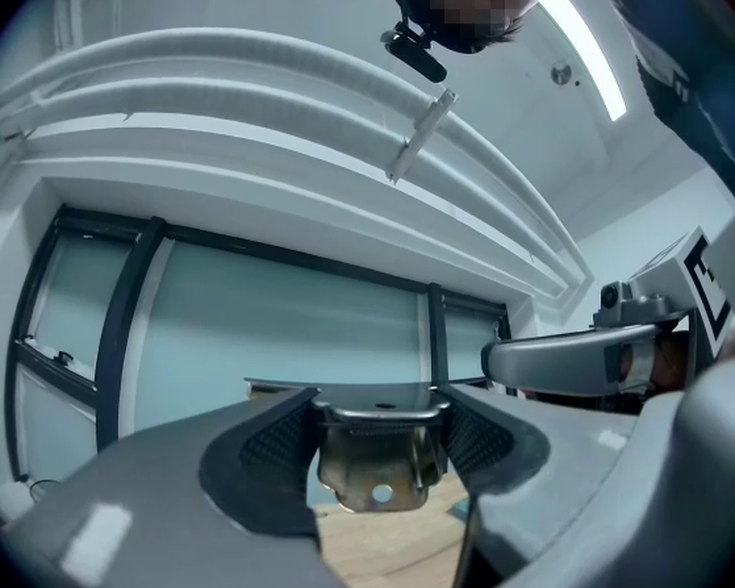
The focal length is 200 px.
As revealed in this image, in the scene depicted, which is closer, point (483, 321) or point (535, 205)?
point (535, 205)

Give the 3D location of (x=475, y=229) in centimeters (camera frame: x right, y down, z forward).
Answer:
(65.0, -38.9, 106.6)

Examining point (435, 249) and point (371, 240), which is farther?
point (435, 249)

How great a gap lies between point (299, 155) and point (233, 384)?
3.367 feet

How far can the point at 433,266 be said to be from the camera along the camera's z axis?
1.063m

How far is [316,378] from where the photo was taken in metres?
0.897

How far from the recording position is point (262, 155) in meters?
0.692

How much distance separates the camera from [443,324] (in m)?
1.212

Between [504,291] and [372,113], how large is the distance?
1712mm

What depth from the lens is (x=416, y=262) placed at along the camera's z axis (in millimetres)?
1040

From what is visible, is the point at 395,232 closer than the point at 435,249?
Yes

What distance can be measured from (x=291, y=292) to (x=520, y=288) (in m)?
1.641

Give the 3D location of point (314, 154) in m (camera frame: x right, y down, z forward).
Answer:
(-0.227, -0.591, 0.721)

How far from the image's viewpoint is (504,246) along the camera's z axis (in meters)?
1.185

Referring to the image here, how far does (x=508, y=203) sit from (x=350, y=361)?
7.667 feet

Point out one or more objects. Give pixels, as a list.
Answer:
- clip (380, 463)

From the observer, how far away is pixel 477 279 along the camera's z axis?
3.873 feet

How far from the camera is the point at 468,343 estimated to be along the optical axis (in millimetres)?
1365
